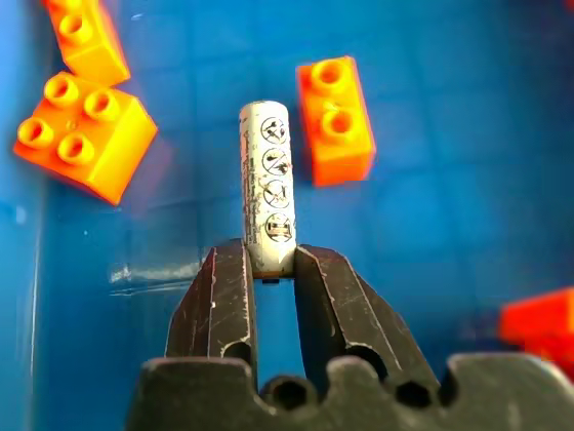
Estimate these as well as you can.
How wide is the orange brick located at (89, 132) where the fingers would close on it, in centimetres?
3.4
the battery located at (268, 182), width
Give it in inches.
0.6
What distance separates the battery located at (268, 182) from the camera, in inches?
4.5
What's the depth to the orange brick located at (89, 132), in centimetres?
11.5
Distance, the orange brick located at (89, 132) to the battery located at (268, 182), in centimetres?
5.3
